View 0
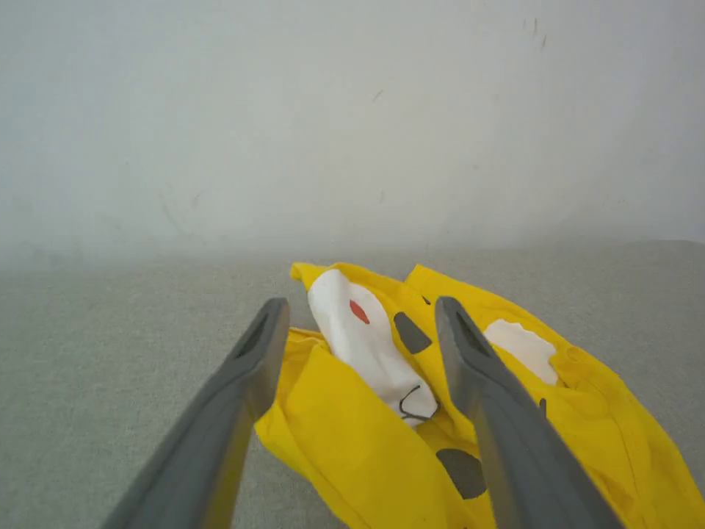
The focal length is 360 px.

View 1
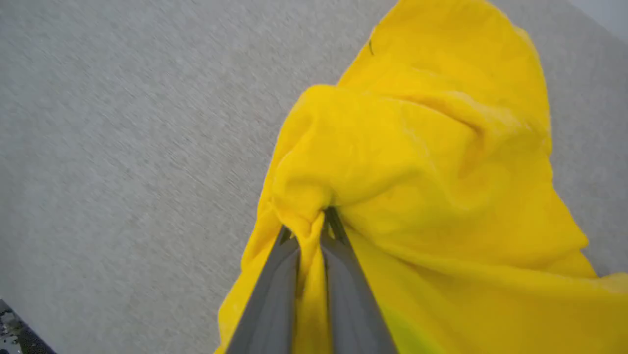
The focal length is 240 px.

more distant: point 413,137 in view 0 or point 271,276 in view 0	Point 413,137 in view 0.
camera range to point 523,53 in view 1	154 mm.
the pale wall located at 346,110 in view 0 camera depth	381 mm.
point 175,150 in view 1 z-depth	143 mm.
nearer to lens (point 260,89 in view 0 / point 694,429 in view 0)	Point 694,429 in view 0.
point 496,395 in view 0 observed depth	71 mm.
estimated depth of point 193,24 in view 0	311 mm.
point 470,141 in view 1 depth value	131 mm.
